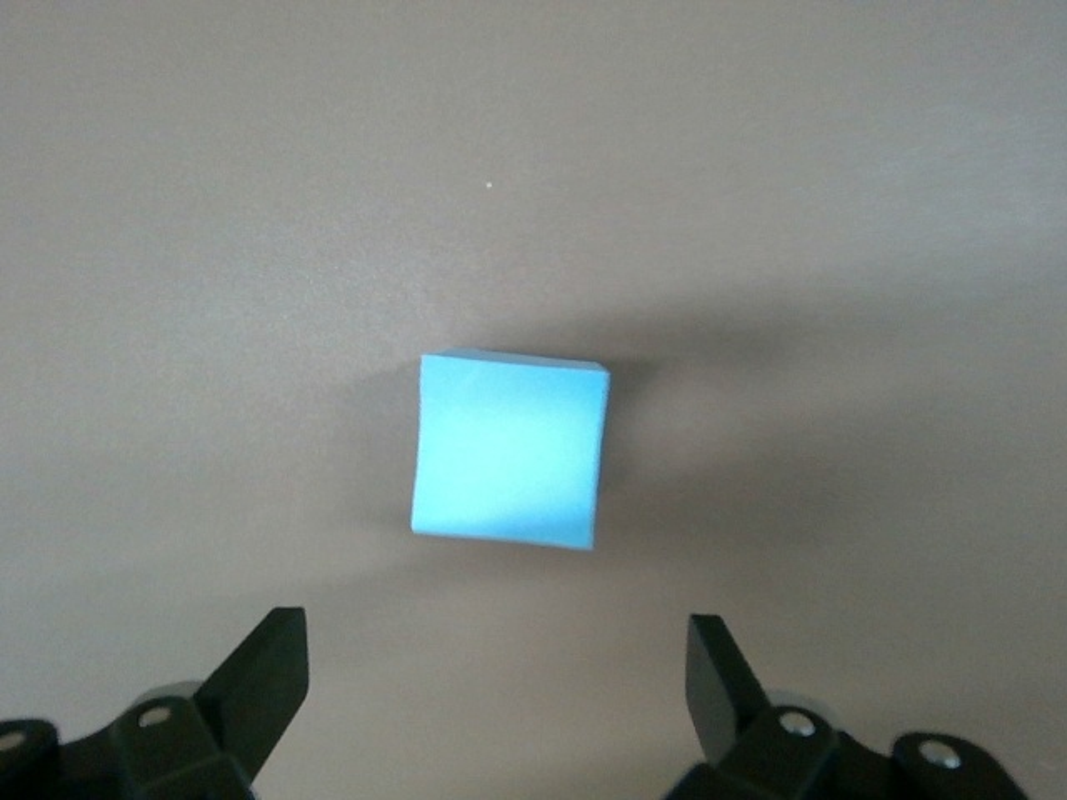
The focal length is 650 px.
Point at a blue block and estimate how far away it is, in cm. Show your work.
Location: (509, 424)
Endpoints: (419, 439), (598, 456)
Size in pixels = sqrt((598 - 419)^2 + (456 - 439)^2) = 180 px
Real size: about 5.8 cm
Depth = focal length * real size / size in pixels = 650 * 5.8 / 180 = 20.9 cm
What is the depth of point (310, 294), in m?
0.266
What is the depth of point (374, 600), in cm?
28.0
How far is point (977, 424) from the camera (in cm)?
26.5
